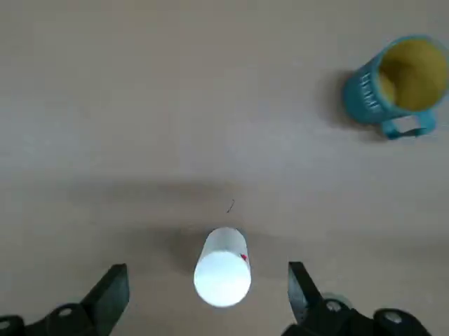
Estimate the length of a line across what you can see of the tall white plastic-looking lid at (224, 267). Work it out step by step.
Real size: about 5.6 cm
Opposite edges: (195, 267), (250, 267)
Size in the image = 250 - 195 = 55 px
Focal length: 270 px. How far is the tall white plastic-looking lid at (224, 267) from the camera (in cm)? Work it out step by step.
Distance = focal length * real size / size in the image = 270 * 5.6 / 55 = 27.5 cm
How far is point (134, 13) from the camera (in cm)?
38.4
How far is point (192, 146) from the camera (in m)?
0.383
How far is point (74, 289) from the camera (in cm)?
39.3
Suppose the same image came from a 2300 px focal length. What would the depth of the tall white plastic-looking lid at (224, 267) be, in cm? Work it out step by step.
Distance = focal length * real size / size in the image = 2300 * 5.6 / 55 = 234.2 cm
